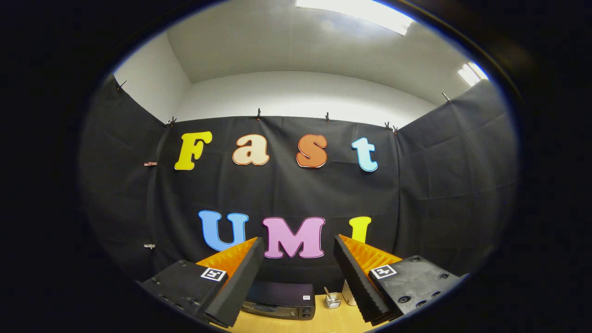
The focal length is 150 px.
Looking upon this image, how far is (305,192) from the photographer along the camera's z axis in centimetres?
86.8

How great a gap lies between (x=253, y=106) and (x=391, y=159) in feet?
5.222

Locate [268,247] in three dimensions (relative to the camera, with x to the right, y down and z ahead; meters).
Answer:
(-0.178, 0.490, 0.752)

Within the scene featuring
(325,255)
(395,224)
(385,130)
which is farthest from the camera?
(385,130)

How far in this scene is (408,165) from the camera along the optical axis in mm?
927

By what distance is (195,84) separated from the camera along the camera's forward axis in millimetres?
1670

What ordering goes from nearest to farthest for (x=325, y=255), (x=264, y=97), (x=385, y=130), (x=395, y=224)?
(x=325, y=255) → (x=395, y=224) → (x=385, y=130) → (x=264, y=97)

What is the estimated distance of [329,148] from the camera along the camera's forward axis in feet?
3.189

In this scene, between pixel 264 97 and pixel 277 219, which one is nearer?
pixel 277 219

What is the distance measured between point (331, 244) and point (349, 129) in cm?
91.5

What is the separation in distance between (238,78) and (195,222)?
7.343 feet

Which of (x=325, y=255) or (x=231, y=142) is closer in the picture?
(x=325, y=255)

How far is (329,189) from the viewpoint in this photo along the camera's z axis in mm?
887

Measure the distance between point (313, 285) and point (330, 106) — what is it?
6.622 ft

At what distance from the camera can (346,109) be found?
1.669 metres

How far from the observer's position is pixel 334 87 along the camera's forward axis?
1785 mm

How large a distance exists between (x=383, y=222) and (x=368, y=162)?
491 mm

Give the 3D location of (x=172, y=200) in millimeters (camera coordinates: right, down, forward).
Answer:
(-843, 212, 720)

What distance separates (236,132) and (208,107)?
1.160m

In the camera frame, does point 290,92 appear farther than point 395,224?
Yes

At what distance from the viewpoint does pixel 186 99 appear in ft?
5.141

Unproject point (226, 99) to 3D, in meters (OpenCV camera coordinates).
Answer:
(-0.948, -1.088, 1.592)

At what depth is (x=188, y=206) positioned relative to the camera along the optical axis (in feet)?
2.441
